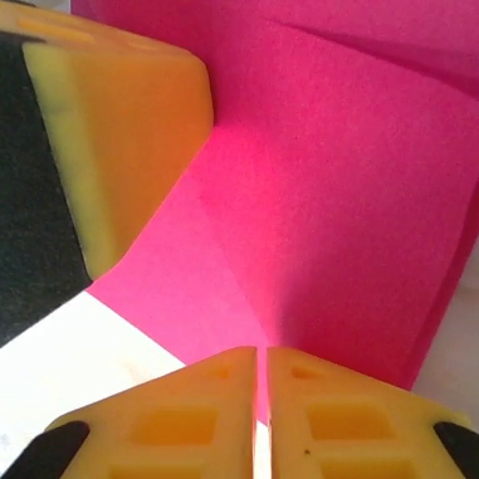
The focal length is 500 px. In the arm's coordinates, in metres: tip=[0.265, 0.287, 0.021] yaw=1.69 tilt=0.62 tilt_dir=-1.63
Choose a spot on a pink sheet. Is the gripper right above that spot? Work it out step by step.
Pink sheet: at (326, 215)
Spot straight below the gripper: (299, 334)
Offset right in the image ≈ 0.005 m
Offset up in the image ≈ 0.029 m
Image right, in the arm's axes = (cos(yaw), sin(yaw)) = (cos(1.69), sin(1.69)) = (-0.119, 0.993)
Image up, in the arm's axes = (-sin(yaw), cos(yaw)) = (-0.993, -0.119)
Move = offset right × image right + offset up × image up = 0.005 × (-0.119, 0.993) + 0.029 × (-0.993, -0.119) = (-0.029, 0.002) m
New position = tip + move = (0.265, 0.287) + (-0.029, 0.002) = (0.236, 0.289) m
Distance to move = √((-0.029)² + 0.002²) = 0.029 m
Lined up (within 0.02 m)? 0.029 ≥ 0.02, so no
